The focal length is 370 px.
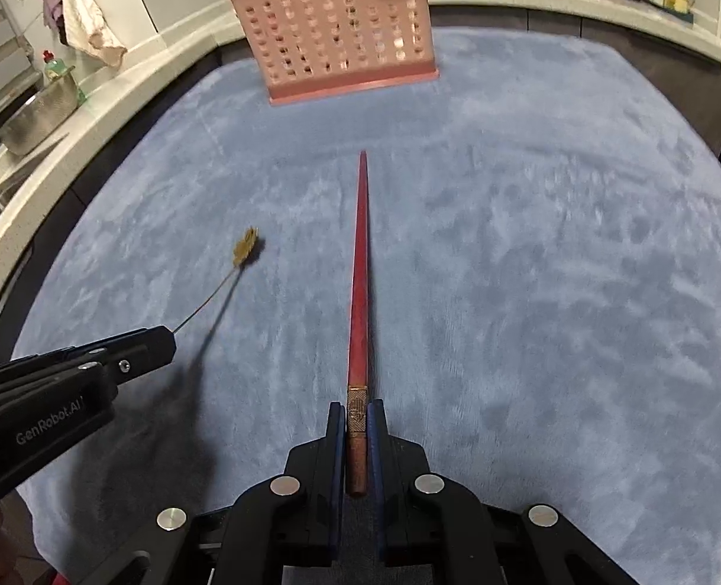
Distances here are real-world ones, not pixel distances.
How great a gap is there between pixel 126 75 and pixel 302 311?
858 millimetres

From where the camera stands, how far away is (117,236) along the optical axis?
29.4 centimetres

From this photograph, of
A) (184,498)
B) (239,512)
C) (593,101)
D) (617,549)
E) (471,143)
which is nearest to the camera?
(239,512)

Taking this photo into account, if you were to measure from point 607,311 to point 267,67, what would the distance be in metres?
0.38

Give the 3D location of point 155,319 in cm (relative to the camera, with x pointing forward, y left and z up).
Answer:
(21.8, 13.7, -1.6)

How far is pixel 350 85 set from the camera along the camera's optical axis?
343 millimetres

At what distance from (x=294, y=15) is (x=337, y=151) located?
162 millimetres

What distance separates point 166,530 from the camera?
53 mm

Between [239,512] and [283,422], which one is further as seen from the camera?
[283,422]

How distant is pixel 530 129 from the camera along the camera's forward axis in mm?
256

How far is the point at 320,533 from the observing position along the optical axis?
0.06m

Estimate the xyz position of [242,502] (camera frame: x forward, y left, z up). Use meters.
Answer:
(0.064, 0.025, -0.043)

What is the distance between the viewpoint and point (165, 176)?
0.33 meters

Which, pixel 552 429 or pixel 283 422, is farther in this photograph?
pixel 283 422

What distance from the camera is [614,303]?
0.525 feet

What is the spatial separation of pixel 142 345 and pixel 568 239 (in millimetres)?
228

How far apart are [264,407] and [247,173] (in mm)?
206

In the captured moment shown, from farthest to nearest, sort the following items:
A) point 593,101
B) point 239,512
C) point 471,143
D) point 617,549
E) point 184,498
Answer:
1. point 593,101
2. point 471,143
3. point 184,498
4. point 617,549
5. point 239,512

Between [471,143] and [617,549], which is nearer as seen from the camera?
[617,549]

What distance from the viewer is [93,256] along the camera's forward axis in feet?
0.95

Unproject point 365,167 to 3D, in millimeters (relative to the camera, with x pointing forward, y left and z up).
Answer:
(258, -4, 92)

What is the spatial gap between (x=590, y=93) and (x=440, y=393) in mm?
355

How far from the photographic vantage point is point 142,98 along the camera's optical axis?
0.49 metres
